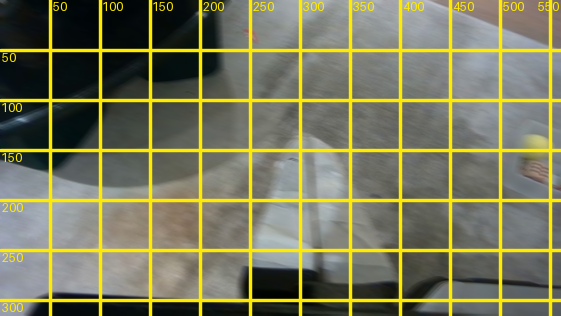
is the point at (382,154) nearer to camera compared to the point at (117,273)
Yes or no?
No
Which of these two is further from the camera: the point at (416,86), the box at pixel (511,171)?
point at (416,86)
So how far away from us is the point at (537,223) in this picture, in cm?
68.8
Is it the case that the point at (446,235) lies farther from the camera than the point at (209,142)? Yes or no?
No
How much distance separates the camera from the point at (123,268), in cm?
66.3
